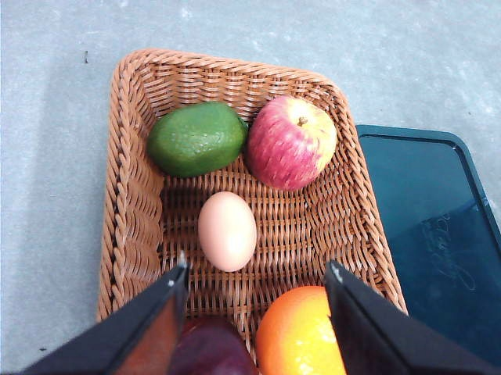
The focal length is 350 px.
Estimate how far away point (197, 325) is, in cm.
20.9
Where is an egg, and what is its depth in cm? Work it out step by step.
Location: (227, 222)
Opposite edges: (227, 191), (227, 271)
Size in pixels = 271 - 191 = 80 px
Actual size ≈ 5.9 cm
Depth = focal length * actual size / size in pixels = 350 * 5.9 / 80 = 25.8 cm
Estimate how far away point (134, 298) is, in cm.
9.9
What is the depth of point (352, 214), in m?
0.288
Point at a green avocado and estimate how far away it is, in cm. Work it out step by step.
Location: (199, 138)
Opposite edges: (149, 155), (244, 122)
Size in pixels = sqrt((244 - 149)^2 + (155 - 122)^2) = 101 px
Actual size ≈ 7.9 cm
Depth = focal length * actual size / size in pixels = 350 * 7.9 / 101 = 27.4 cm
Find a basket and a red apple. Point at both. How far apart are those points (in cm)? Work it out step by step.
Basket: pixel (314, 224), depth ≈ 31.5 cm
Red apple: pixel (293, 138), depth ≈ 26.5 cm
Offset in the image plane ≈ 7.4 cm
Depth offset = 31.5 - 26.5 = 5.0 cm
Total distance = sqrt(offset in the image plane^2 + depth offset^2) = sqrt(7.4^2 + 5.0^2) = 8.9 cm
